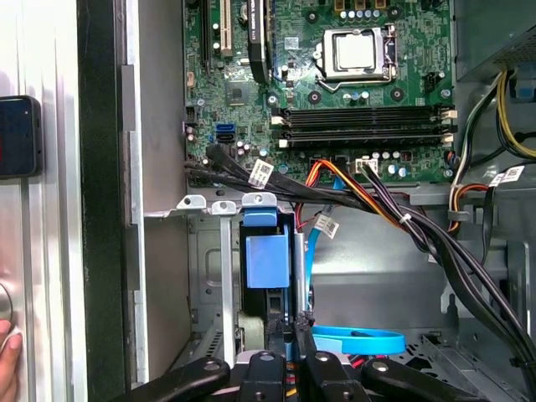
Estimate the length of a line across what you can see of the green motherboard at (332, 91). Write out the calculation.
True size ≈ 24.0 cm
Edge pixels: (187, 91), (450, 91)
Size in the image = 450 - 187 = 263 px
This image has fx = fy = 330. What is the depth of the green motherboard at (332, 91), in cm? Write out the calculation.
Distance = focal length × true size / size in the image = 330 × 24.0 / 263 = 30.1 cm
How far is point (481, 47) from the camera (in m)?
0.269
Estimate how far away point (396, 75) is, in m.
0.296
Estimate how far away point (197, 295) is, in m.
0.320
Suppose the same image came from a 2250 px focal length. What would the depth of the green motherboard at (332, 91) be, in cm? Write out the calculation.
Distance = focal length × true size / size in the image = 2250 × 24.0 / 263 = 205.3 cm
